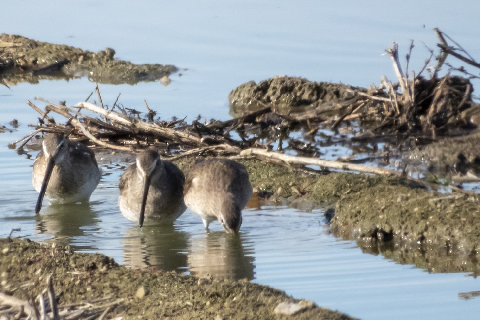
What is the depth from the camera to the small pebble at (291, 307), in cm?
939.1
